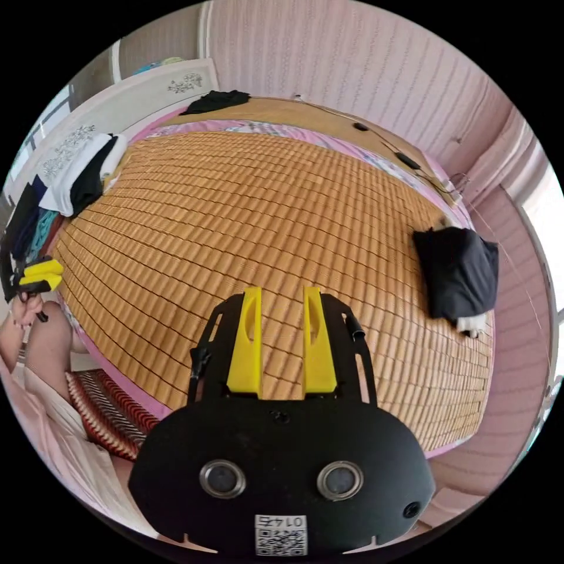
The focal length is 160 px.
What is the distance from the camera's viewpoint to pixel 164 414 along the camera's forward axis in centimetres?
17.6

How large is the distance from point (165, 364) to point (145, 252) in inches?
8.80

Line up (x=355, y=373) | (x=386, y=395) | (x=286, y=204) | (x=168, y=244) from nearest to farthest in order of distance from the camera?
(x=355, y=373) → (x=386, y=395) → (x=168, y=244) → (x=286, y=204)

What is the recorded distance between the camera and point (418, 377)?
0.226m

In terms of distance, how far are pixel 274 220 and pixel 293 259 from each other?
0.323 feet

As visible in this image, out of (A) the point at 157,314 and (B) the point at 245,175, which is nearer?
(A) the point at 157,314

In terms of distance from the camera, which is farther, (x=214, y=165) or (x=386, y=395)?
(x=214, y=165)

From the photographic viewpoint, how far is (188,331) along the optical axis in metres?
0.226

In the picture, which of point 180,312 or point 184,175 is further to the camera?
point 184,175

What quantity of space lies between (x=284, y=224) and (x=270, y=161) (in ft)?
0.842

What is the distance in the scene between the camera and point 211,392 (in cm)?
5.5

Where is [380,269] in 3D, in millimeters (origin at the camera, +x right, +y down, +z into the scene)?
(200, -34, 296)

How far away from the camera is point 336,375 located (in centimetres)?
6.1

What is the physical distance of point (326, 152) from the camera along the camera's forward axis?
0.453 meters

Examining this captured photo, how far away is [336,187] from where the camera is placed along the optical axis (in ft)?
1.228

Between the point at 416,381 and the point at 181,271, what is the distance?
487 mm

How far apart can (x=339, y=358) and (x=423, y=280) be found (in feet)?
1.278

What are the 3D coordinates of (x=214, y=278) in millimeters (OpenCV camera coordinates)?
(-112, -14, 260)

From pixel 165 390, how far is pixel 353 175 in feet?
2.230

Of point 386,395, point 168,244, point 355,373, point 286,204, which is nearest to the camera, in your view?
point 355,373

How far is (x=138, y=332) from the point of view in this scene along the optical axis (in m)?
0.212

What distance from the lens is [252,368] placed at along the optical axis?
0.064m

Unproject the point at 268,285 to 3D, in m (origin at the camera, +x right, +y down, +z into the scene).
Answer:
(-0.022, -0.002, 0.262)
